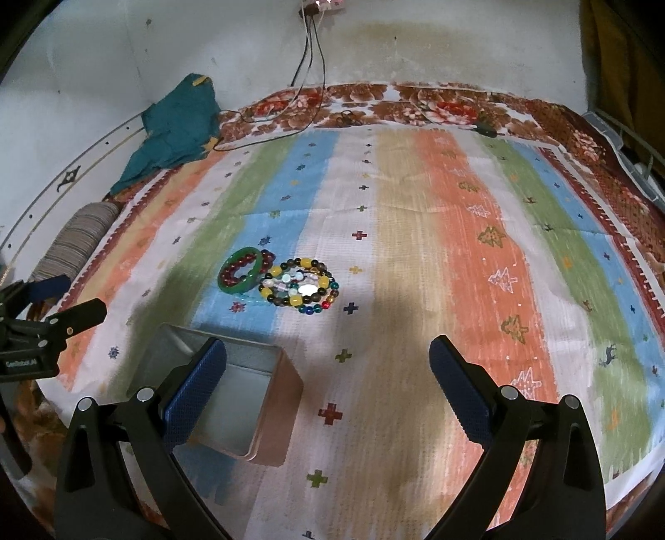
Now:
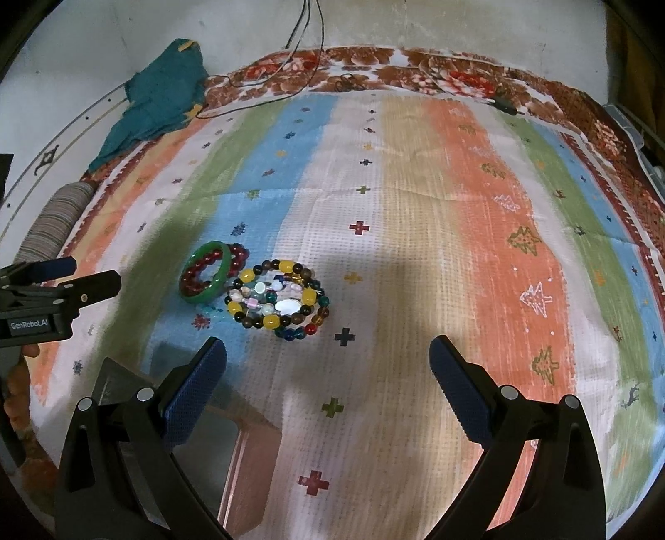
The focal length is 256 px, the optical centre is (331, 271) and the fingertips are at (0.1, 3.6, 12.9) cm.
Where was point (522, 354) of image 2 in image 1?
[491, 319]
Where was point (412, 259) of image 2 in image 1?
[399, 255]
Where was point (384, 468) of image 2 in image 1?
[385, 401]
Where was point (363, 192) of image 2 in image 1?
[362, 210]
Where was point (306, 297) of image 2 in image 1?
[321, 282]
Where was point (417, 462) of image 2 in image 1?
[412, 396]
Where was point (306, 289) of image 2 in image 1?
[321, 277]
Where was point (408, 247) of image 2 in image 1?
[397, 247]
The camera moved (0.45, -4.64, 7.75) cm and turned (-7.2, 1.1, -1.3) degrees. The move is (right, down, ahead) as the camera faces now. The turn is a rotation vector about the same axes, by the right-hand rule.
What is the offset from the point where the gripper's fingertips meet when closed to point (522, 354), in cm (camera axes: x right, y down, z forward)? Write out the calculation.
Match in image 1: (491, 319)
Lens distortion: too large to triangulate
Estimated depth ≈ 16.8 cm
Right of the camera ≈ 16.5 cm
Down from the camera ≈ 7.2 cm
From the fingertips = (right, down, depth) - fingertips = (16.5, 7.2, 16.8) - (0.1, 3.6, 12.9) = (16.4, 3.6, 3.9) cm
Would the fingertips close on that exact spot? no
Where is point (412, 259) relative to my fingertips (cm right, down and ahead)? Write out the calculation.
Match in image 1: (399, 255)
Lens distortion: small
With the camera's turn undone = (399, 255) rotated by (7.2, -1.1, 1.3) degrees = (395, 224)
Parallax in y = 224 - 259 = -35 px
Pixels from centre = 224 - 271 = -47 px
Depth = (focal length * move down - pixels from centre * move ahead) / parallax = (256 * (-4.64) - (-47) * 7.75) / (-35) = (-1187.84 - (-364.25)) / (-35) = -823.59 / (-35) = 23.5 cm
Right of the camera ≈ 7.7 cm
Down from the camera ≈ -1.1 cm
From the fingertips = (right, down, depth) - fingertips = (7.7, -1.1, 23.5) - (0.1, 3.6, 12.9) = (7.6, -4.7, 10.6) cm
Would the fingertips close on that exact spot? no
